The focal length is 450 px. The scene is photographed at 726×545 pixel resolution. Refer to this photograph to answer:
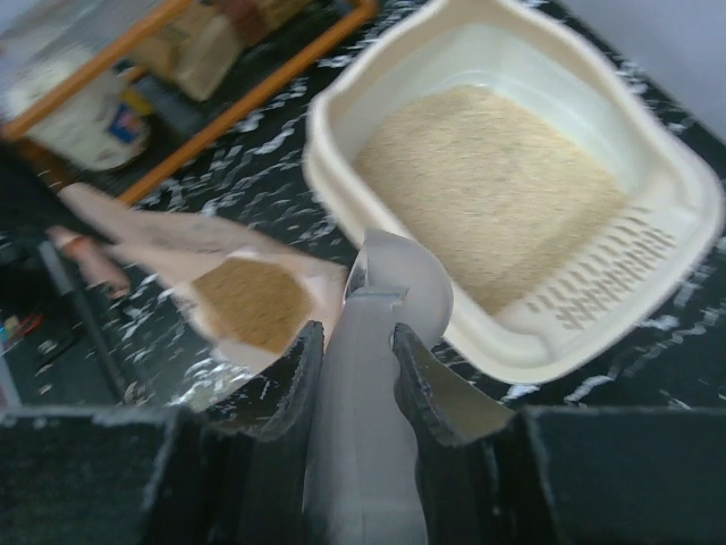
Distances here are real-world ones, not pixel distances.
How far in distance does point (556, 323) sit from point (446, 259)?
0.496ft

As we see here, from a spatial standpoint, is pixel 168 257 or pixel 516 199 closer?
pixel 168 257

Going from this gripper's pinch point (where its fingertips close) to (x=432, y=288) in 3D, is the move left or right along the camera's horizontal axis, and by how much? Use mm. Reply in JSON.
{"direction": "right", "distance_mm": 29}

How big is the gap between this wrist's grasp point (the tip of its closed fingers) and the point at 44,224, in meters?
0.225

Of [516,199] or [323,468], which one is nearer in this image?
[323,468]

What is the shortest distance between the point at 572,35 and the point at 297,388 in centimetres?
42.6

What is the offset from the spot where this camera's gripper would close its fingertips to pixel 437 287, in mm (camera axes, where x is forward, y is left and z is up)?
(39, -31, 15)

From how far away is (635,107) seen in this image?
1.270ft

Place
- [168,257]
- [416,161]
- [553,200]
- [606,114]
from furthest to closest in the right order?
[416,161] → [553,200] → [606,114] → [168,257]

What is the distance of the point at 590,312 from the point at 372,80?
316 mm

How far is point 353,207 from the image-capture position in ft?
1.380

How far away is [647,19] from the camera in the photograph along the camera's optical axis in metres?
0.478

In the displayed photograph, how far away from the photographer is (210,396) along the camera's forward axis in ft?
1.723

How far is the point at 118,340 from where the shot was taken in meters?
0.568

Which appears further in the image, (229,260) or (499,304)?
(499,304)

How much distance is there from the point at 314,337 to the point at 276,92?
565 mm

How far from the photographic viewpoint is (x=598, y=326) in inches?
14.62

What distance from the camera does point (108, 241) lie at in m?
0.288

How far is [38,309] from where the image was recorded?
23.25 inches

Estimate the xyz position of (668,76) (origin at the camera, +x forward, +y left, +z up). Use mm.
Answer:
(497, -341, 227)

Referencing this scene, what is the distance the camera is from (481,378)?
46.1 centimetres

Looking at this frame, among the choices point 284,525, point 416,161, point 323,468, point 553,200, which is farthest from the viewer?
point 416,161

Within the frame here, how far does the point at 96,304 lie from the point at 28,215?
38.1cm

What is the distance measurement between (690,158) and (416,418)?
0.429 meters

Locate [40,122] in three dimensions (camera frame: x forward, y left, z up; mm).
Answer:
(487, 363, 172)

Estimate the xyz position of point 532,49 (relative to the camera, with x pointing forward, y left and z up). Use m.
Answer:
(0.465, -0.174, 0.240)

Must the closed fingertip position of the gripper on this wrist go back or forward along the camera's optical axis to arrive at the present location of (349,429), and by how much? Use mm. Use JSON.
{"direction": "back", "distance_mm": 45}
